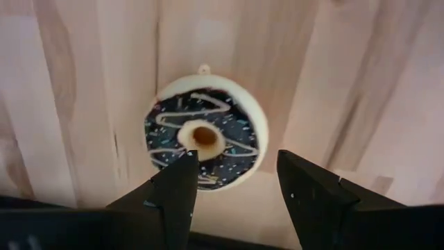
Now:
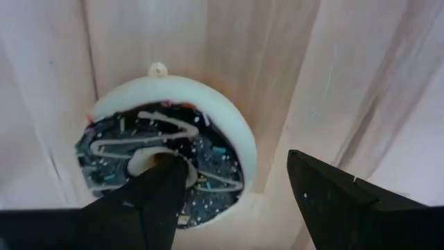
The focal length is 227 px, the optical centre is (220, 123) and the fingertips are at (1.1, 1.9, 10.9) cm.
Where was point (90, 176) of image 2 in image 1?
[151, 141]
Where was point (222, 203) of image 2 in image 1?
[242, 167]
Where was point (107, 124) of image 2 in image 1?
[169, 102]
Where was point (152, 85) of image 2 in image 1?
[200, 78]
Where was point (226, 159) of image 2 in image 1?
[246, 129]
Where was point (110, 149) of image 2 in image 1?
[169, 120]
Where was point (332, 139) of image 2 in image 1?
[325, 129]
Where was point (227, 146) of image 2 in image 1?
[248, 121]
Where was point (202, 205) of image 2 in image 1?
[227, 168]
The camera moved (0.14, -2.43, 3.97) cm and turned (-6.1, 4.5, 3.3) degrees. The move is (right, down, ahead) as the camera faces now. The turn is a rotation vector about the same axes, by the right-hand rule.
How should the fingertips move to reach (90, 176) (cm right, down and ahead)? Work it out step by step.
Same point in image 1: (151, 141)
Lens distortion: small
Without the rotation = (151, 141) rotated by (6.1, -4.5, -3.3) degrees = (132, 122)
Parallax in y = 122 − 176 = -54 px
Pixels from centre = 122 − 123 = -1 px
Depth = (focal length × move down − pixels from centre × move ahead) / parallax = (227 × (-2.43) − (-1) × 3.97) / (-54) = (-551.61 − (-3.97)) / (-54) = -547.64 / (-54) = 10.1 cm
Right of the camera = (x − centre x) × depth / focal length = (90 − 220) × 10.1 / 227 = -5.8 cm
Down from the camera = (y − centre y) × depth / focal length = (176 − 123) × 10.1 / 227 = 2.4 cm
From the fingertips = (right, down, depth) − fingertips = (-5.8, 2.4, 10.1) − (1.1, 1.9, 10.9) = (-6.9, 0.5, -0.8) cm
Between the fingers? no
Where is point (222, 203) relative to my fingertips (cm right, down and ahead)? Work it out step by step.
Same point in image 1: (242, 167)
Lens distortion: small
Without the rotation = (242, 167) rotated by (6.1, -4.5, -3.3) degrees = (226, 141)
Parallax in y = 141 − 203 = -62 px
Pixels from centre = 141 − 123 = 18 px
Depth = (focal length × move down − pixels from centre × move ahead) / parallax = (227 × (-2.43) − 18 × 3.97) / (-62) = (-551.61 − 71.46) / (-62) = -623.07 / (-62) = 10.0 cm
Right of the camera = (x − centre x) × depth / focal length = (222 − 220) × 10.0 / 227 = 0.1 cm
Down from the camera = (y − centre y) × depth / focal length = (203 − 123) × 10.0 / 227 = 3.5 cm
From the fingertips = (right, down, depth) − fingertips = (0.1, 3.5, 10.0) − (1.1, 1.9, 10.9) = (-1.0, 1.6, -0.9) cm
Between the fingers? maybe
